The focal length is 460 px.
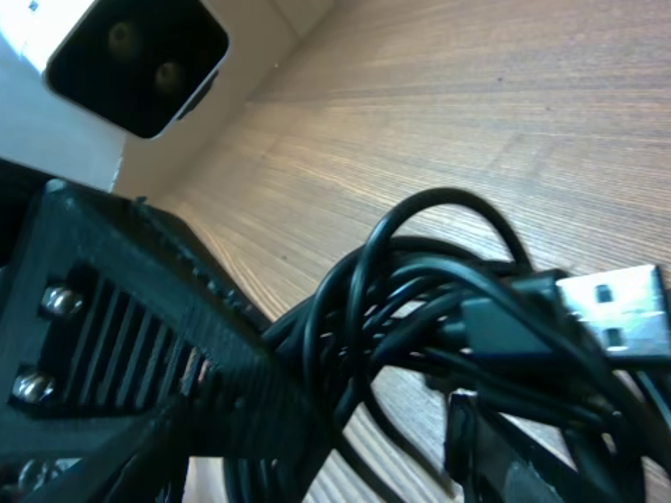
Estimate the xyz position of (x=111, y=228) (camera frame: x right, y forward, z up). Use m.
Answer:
(-0.049, 0.098, 0.005)

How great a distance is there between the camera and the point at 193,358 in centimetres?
9.9

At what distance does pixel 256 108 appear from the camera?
2.561ft

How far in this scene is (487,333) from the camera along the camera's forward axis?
3.09 inches

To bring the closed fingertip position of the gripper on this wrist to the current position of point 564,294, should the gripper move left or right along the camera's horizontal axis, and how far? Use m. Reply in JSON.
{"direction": "right", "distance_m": 0.039}

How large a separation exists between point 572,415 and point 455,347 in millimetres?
23

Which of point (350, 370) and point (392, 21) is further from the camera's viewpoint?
point (392, 21)

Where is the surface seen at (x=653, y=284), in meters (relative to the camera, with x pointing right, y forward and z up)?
(0.047, 0.068, -0.005)

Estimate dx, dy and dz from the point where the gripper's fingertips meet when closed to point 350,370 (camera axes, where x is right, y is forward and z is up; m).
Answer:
(0.005, 0.001, 0.010)

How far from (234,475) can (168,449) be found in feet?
0.084

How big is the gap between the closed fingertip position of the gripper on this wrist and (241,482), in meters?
0.025

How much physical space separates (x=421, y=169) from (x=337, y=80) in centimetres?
30.1

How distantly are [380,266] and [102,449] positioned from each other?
0.057 meters

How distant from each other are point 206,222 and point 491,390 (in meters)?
0.580

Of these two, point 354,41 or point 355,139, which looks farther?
point 354,41

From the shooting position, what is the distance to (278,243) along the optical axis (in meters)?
0.472

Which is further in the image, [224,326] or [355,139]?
[355,139]

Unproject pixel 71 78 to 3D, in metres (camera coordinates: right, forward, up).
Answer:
(-0.064, 0.107, 0.042)

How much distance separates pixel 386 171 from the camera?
43.0 centimetres

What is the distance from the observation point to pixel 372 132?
19.31 inches

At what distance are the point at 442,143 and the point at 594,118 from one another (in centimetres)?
12.3

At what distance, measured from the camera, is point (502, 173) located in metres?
0.338

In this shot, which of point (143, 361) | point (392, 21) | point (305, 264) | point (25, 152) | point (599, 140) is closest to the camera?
point (143, 361)

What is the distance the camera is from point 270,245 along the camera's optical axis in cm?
48.0

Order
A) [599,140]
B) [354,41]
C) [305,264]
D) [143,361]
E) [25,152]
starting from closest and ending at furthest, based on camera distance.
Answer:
[143,361] < [25,152] < [599,140] < [305,264] < [354,41]

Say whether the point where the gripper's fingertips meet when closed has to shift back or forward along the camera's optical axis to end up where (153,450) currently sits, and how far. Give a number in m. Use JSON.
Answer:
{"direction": "back", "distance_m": 0.023}

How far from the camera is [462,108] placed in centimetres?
41.6
